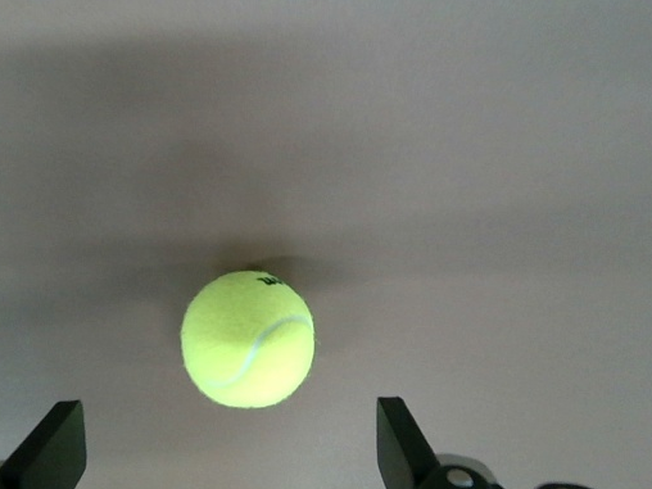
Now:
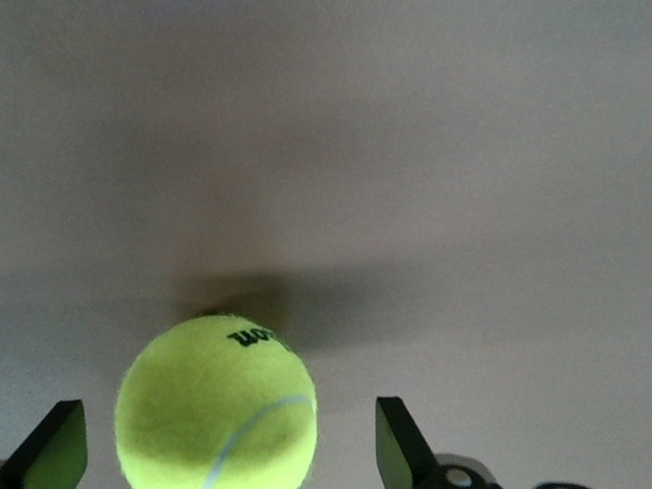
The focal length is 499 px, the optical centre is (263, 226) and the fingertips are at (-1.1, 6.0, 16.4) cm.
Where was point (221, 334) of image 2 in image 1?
[252, 278]
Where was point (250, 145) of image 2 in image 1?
[268, 157]
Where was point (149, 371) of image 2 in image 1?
[205, 298]
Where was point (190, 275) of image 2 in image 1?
[222, 243]
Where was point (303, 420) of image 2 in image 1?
[304, 332]
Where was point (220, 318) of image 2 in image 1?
[249, 271]
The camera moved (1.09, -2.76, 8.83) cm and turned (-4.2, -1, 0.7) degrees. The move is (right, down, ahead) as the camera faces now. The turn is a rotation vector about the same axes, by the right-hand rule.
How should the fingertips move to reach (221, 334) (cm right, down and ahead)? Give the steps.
In image 1: (252, 278)
Lens distortion: small
Without the rotation = (252, 278) rotated by (4.2, 1, -0.7) degrees = (261, 241)
Disparity in y = 241 - 334 = -93 px
Pixels from centre = 241 - 226 = 15 px
Depth = (focal length * move down - pixels from centre * move ahead) / disparity = (499 * (-2.76) - 15 * 8.83) / (-93) = (-1377.24 - 132.45) / (-93) = -1509.69 / (-93) = 16.2 cm
Right of the camera = (x - centre x) * depth / focal length = (221 - 263) * 16.2 / 499 = -1.4 cm
Down from the camera = (y - centre y) * depth / focal length = (334 - 226) * 16.2 / 499 = 3.5 cm
Offset = (right, down, depth) - fingertips = (-1.4, 3.5, 16.2) - (-1.1, 6.0, 16.4) = (-0.3, -2.5, -0.2) cm
Would closing now pinch that exact spot? no
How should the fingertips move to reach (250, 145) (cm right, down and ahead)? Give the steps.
In image 1: (268, 157)
Lens distortion: small
Without the rotation = (268, 157) rotated by (4.2, 1, -0.7) degrees = (276, 119)
Disparity in x = 276 - 250 = 26 px
Pixels from centre = 276 - 263 = 13 px
Depth = (focal length * move right - pixels from centre * move ahead) / disparity = (499 * 1.09 - 13 * 8.83) / 26 = (543.91 - 114.79) / 26 = 429.12 / 26 = 16.5 cm
Right of the camera = (x - centre x) * depth / focal length = (250 - 263) * 16.5 / 499 = -0.4 cm
Down from the camera = (y - centre y) * depth / focal length = (145 - 226) * 16.5 / 499 = -2.7 cm
Offset = (right, down, depth) - fingertips = (-0.4, -2.7, 16.5) - (-1.1, 6.0, 16.4) = (0.7, -8.7, 0.1) cm
Would closing now pinch that exact spot? no
